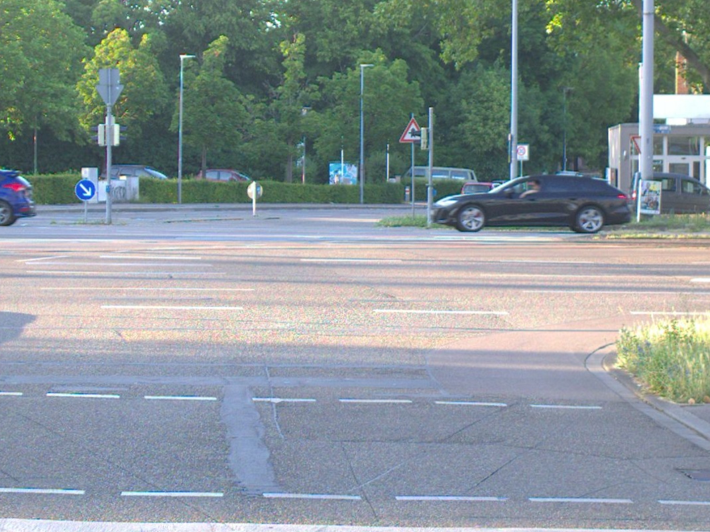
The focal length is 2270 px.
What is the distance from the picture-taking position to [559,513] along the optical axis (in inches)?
441

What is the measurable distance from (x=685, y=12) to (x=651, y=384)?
2283 inches

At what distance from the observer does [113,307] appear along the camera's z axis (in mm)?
25103

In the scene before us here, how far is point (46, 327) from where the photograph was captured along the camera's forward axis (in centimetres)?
2225

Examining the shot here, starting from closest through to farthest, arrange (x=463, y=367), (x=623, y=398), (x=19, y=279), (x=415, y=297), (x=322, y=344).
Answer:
(x=623, y=398)
(x=463, y=367)
(x=322, y=344)
(x=415, y=297)
(x=19, y=279)

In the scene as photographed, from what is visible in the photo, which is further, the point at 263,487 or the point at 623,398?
the point at 623,398

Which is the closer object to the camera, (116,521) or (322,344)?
(116,521)

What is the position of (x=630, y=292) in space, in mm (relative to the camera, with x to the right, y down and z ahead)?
(3462, 328, 28781)

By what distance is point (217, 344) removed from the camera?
20.5m

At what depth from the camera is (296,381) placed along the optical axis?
56.7 ft

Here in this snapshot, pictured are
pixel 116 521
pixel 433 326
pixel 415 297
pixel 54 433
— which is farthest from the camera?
pixel 415 297

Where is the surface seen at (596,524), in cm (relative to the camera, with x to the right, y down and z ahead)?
(115, 122, 1089)

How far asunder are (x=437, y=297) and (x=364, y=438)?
13571 mm

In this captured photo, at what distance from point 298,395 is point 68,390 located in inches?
65.7

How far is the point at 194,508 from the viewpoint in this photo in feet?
36.2

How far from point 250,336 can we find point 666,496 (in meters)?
10.2

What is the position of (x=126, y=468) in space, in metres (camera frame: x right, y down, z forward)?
(-1.25, 1.10, 12.45)

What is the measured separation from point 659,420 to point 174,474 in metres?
4.71

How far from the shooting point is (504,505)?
449 inches

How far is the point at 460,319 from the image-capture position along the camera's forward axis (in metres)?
24.7

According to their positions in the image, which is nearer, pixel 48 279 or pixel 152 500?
pixel 152 500

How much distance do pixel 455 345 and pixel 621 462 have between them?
7953 millimetres

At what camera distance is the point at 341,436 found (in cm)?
1424
